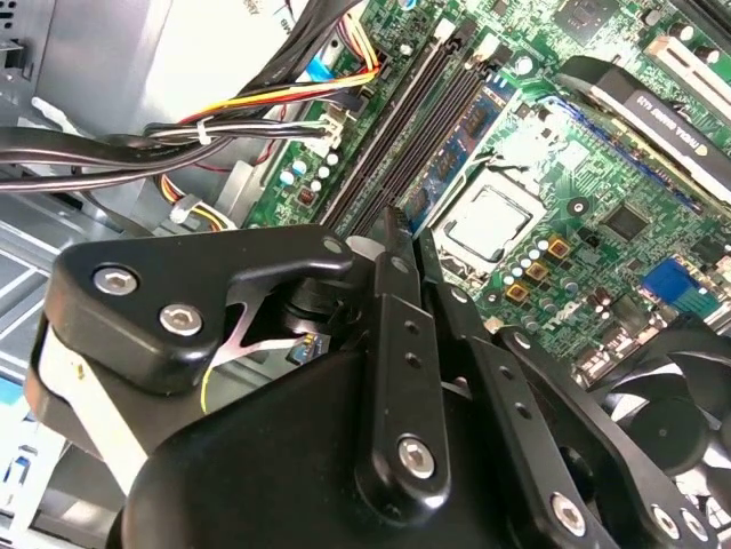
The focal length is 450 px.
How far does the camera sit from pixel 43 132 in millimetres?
157

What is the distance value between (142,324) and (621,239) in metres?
0.270

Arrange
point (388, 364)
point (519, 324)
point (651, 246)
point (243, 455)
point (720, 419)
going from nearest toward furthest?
point (243, 455) < point (388, 364) < point (720, 419) < point (651, 246) < point (519, 324)

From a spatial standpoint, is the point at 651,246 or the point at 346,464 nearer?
the point at 346,464

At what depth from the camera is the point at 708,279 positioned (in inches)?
9.82

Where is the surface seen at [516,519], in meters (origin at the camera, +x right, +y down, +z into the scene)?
(0.023, 0.038, 0.068)

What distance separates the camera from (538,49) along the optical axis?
0.712 ft

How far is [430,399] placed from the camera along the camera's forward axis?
0.079 metres

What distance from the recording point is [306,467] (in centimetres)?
6.5

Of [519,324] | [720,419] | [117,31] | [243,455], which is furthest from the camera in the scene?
[519,324]

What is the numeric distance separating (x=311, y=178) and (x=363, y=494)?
21.1cm

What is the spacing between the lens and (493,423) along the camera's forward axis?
3.27 inches

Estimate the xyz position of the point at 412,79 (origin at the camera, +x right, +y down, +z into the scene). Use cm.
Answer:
(2.4, -9.3, 21.9)

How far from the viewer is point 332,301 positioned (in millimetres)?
116

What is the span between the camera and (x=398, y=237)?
150 mm

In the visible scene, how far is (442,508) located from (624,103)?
158 millimetres

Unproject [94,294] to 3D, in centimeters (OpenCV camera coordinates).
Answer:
(-4.3, 0.4, 7.1)

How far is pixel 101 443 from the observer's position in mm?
72

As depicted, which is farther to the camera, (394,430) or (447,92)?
(447,92)

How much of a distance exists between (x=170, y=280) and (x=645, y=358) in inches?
9.71

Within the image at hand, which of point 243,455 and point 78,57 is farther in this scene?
point 78,57

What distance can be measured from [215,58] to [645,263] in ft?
0.907

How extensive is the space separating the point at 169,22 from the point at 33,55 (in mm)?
81
